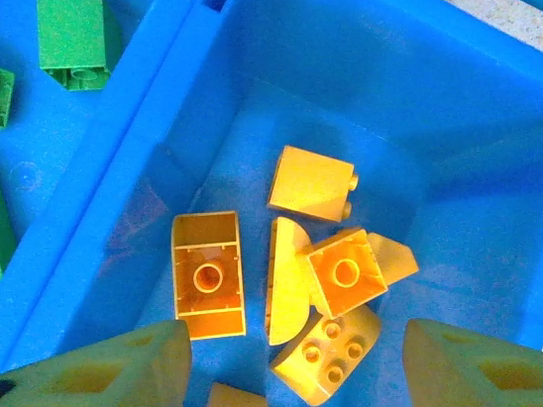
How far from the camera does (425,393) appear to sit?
3.13 inches

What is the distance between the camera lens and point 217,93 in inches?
6.40

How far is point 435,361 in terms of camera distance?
0.243ft

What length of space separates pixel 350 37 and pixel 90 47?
0.131 meters

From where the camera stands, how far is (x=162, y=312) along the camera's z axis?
0.221m

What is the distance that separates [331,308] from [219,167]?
0.340 feet

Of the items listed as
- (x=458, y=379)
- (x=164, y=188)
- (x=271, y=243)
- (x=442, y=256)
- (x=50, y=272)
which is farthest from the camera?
(x=271, y=243)

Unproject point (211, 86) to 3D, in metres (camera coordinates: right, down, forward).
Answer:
(-0.023, -0.044, 0.147)

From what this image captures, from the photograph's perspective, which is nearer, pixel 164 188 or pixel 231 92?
pixel 164 188

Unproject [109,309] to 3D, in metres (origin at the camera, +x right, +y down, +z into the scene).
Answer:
(-0.061, 0.040, 0.150)

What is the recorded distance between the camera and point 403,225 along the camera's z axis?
233mm

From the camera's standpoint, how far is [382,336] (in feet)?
0.686

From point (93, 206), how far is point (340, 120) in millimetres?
159

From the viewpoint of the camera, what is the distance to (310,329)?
0.684 feet

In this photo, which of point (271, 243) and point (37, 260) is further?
point (271, 243)

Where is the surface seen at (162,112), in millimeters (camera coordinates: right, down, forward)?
(-34, -28, 121)

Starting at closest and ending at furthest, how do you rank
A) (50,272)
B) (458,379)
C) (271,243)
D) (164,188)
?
(458,379) < (50,272) < (164,188) < (271,243)

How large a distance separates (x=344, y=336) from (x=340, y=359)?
1.3 centimetres

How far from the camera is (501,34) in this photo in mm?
134

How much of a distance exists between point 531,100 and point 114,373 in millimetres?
161

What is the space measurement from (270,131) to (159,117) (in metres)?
0.117

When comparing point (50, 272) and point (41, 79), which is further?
point (41, 79)

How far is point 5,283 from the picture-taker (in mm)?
114
